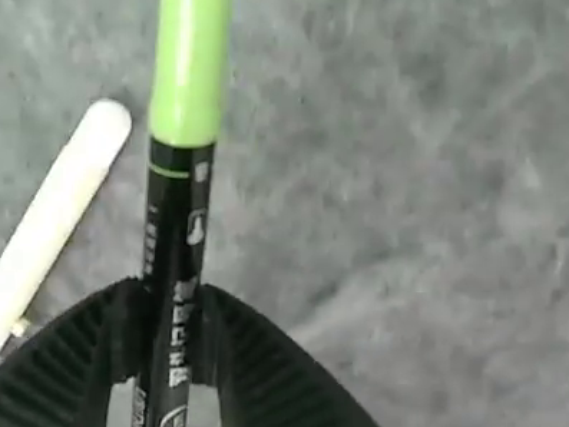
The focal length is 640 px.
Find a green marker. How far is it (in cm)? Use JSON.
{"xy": [189, 43], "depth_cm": 9.9}
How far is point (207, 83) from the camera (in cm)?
10.2
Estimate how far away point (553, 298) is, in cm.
17.5
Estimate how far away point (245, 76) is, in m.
0.156
